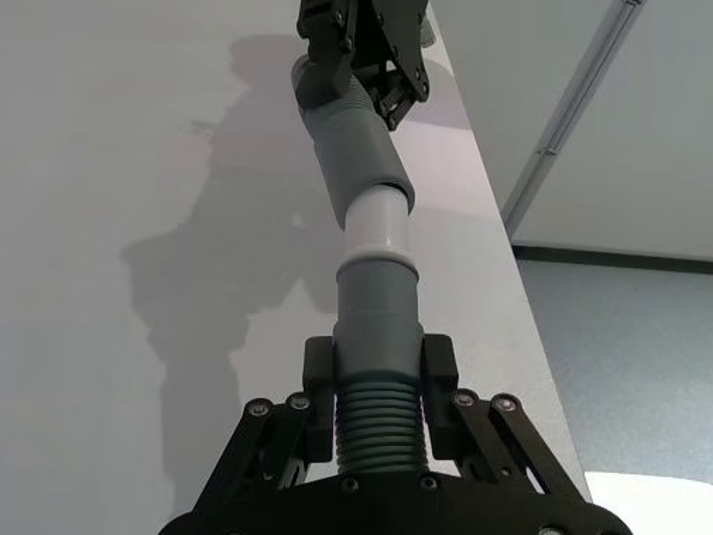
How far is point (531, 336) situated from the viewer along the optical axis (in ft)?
1.011

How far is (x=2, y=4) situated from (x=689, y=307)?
1.778 metres

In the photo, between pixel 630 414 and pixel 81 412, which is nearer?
pixel 81 412

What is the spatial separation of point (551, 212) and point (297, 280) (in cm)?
128.0

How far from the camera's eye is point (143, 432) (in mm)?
217

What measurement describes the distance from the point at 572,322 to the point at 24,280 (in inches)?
55.94

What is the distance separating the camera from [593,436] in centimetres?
122.4

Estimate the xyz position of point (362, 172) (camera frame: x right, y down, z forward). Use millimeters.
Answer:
(2, -34, 205)

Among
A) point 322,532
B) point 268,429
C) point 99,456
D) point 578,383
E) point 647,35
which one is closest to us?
point 322,532

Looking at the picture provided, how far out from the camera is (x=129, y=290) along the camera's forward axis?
269 mm

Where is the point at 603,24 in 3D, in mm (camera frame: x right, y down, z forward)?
(482, -473, 1094)

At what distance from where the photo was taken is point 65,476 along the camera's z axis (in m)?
0.195

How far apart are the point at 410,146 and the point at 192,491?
0.289 meters

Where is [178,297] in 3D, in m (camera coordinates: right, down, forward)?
(-0.088, 0.015, 0.276)

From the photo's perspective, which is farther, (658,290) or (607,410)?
(658,290)

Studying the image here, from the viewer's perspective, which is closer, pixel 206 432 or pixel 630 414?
pixel 206 432

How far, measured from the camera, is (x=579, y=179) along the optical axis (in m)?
1.381

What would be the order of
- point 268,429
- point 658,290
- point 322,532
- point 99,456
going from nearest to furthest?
1. point 322,532
2. point 268,429
3. point 99,456
4. point 658,290

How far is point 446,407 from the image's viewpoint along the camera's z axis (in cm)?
15.8

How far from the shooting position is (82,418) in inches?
8.43

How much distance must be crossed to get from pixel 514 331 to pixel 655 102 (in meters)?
1.158

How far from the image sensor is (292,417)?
15.5 centimetres

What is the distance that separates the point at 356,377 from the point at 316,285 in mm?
146
